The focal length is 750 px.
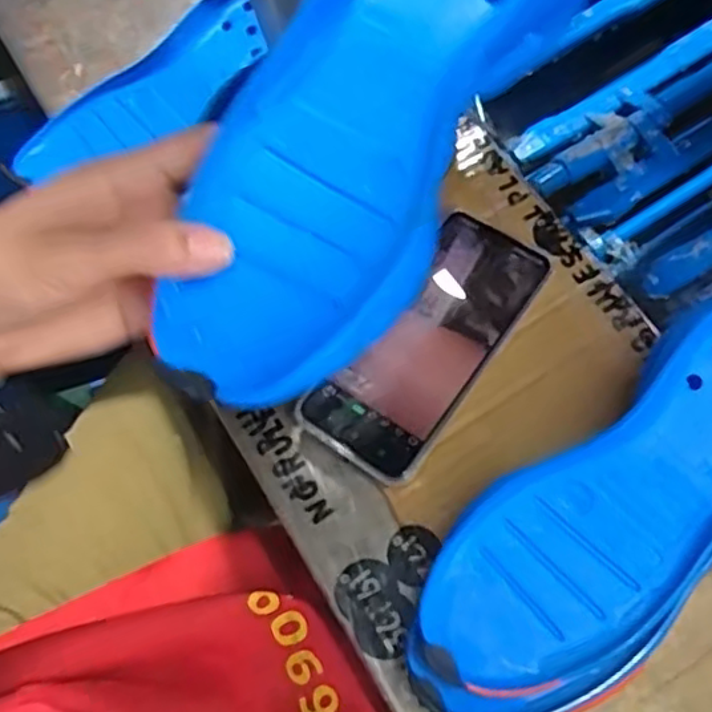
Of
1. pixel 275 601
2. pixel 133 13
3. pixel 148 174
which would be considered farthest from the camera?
pixel 133 13

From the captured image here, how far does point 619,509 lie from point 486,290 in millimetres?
149

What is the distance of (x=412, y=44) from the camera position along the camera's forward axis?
268 mm

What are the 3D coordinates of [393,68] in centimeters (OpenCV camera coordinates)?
(1.4, -10.4, 27.0)

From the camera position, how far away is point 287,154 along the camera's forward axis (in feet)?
0.911

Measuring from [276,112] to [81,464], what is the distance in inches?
15.56

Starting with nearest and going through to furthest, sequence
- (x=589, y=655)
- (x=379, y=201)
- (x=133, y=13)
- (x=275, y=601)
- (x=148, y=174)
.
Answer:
(x=379, y=201) → (x=148, y=174) → (x=589, y=655) → (x=275, y=601) → (x=133, y=13)

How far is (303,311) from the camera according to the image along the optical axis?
0.256 m

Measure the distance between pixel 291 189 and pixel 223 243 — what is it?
31 mm

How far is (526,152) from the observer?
21.07 inches

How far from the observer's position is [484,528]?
34.9cm

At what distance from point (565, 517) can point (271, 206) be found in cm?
19.6

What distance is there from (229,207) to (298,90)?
5.1 cm

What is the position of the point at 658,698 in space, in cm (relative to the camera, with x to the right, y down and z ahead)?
(14.7, 16.6, 35.1)

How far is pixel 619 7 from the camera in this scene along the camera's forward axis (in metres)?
0.566

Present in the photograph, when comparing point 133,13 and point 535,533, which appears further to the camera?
point 133,13

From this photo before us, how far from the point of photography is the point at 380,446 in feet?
1.332

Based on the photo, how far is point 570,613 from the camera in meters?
0.340

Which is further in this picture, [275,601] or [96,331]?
[275,601]

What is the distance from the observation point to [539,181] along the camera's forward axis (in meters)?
0.519

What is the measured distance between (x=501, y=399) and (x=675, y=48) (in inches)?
13.18

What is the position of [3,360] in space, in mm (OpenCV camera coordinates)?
(-132, 2, 298)

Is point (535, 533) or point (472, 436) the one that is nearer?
point (535, 533)
